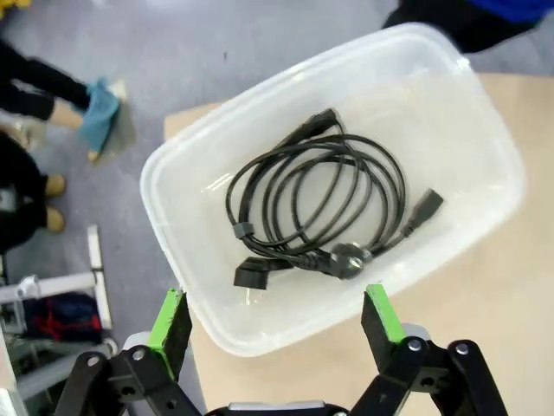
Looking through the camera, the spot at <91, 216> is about 4.6 feet away.
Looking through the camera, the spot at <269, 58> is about 4.3 feet away.
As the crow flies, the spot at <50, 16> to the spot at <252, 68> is 6.0 feet.
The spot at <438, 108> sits 1.0 feet from the camera.
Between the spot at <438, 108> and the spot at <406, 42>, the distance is 0.3 feet.
